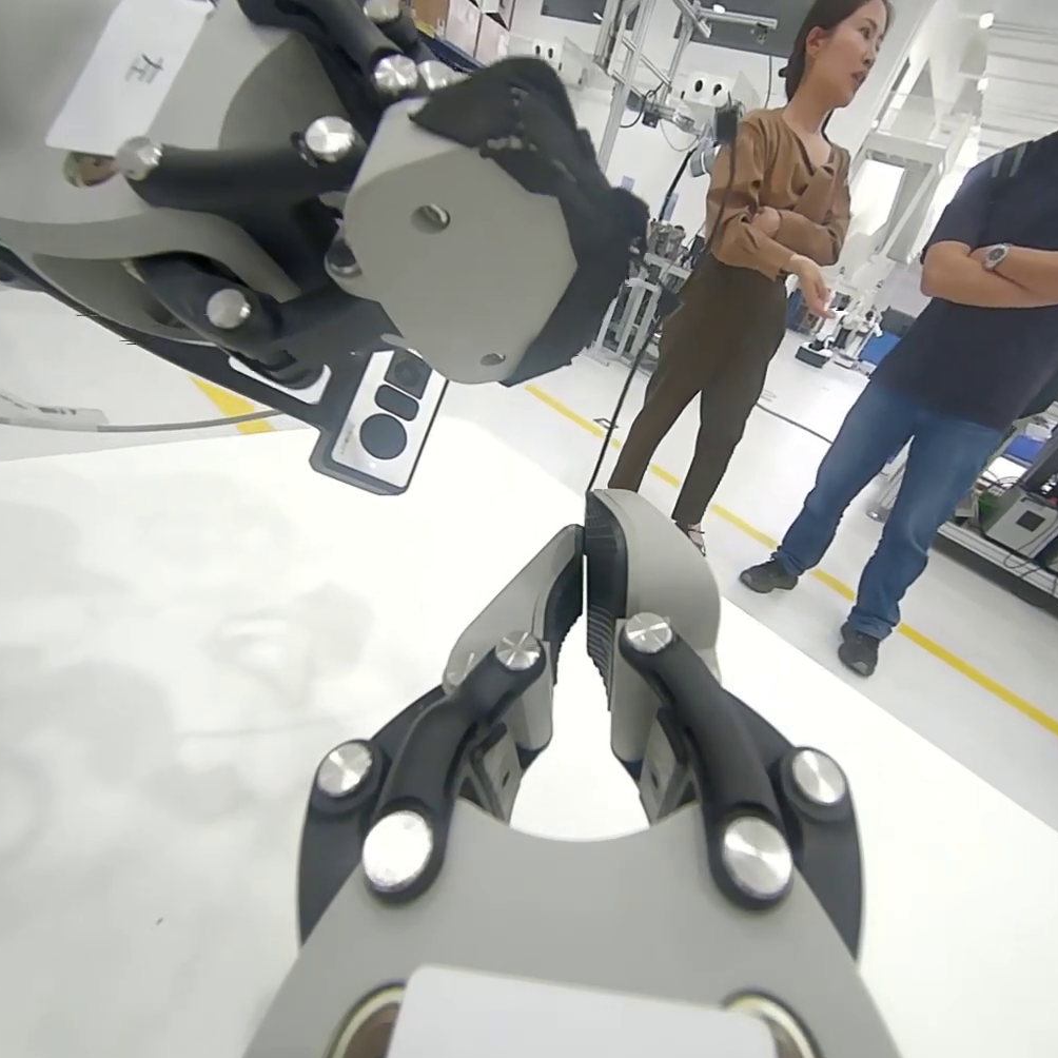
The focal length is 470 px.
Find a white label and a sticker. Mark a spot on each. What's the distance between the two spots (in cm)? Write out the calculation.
White label: at (123, 80), depth ≈ 9.0 cm
Sticker: at (582, 1055), depth ≈ 4.3 cm
Offset in the image plane ≈ 16.0 cm
Depth offset = 9.0 - 4.3 = 4.7 cm
Distance = √(offset in the image plane² + depth offset²) = √(16.0² + 4.7²) = 16.7 cm
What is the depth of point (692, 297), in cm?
146.6
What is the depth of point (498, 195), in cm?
7.5
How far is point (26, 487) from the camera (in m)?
0.287
